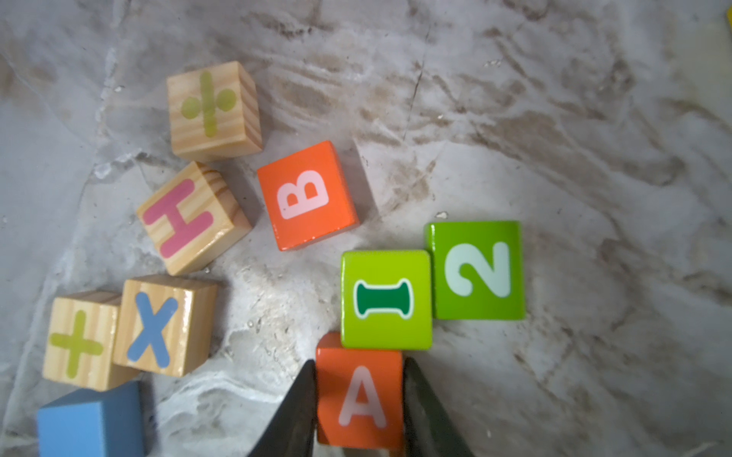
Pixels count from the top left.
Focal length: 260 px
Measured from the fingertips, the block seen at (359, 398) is 1cm away.
